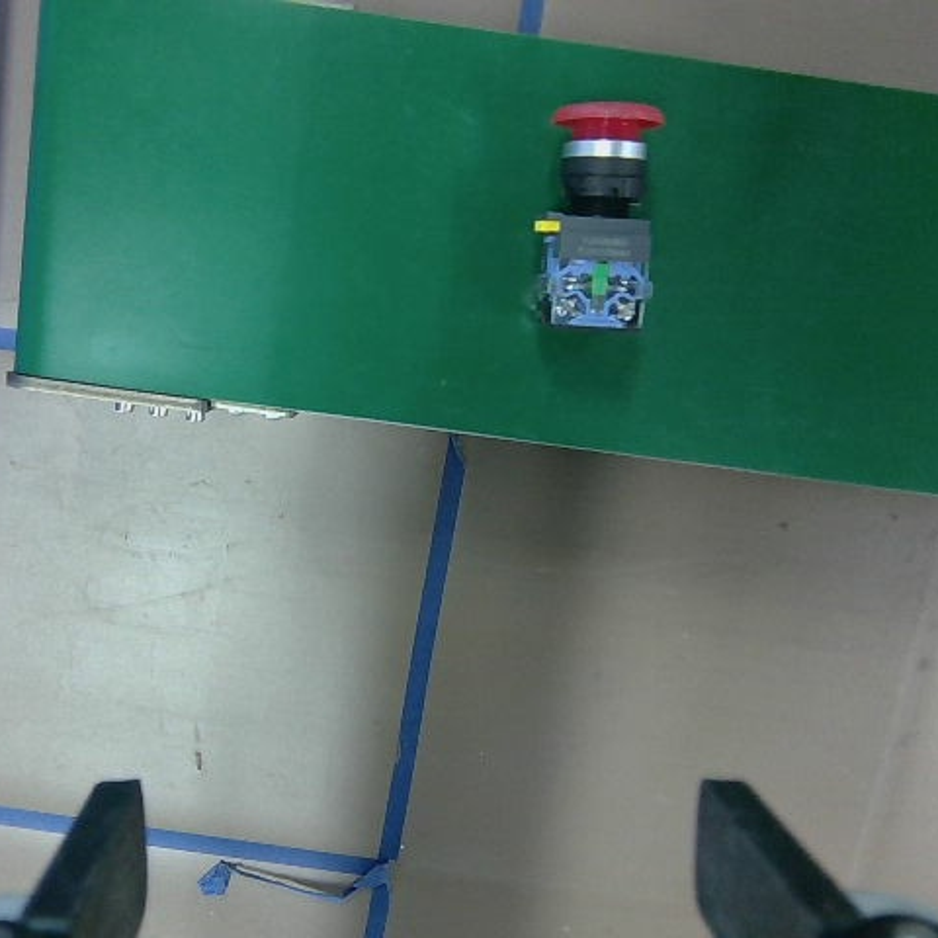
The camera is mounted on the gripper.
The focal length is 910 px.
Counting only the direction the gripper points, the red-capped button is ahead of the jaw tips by 183 millimeters.
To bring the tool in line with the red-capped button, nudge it right.
